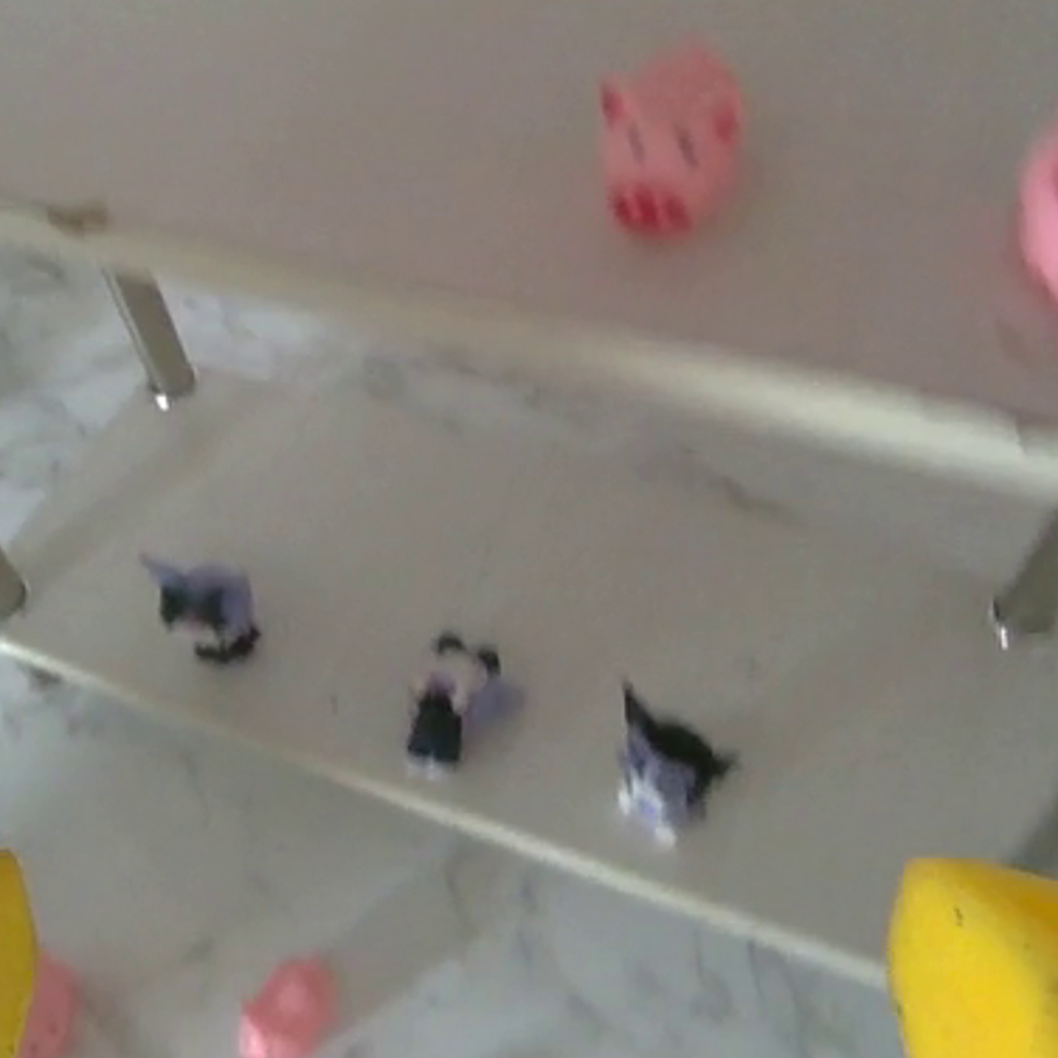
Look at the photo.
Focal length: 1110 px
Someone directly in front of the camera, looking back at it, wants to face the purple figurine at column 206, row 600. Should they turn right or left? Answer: right
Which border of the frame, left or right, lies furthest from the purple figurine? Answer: right
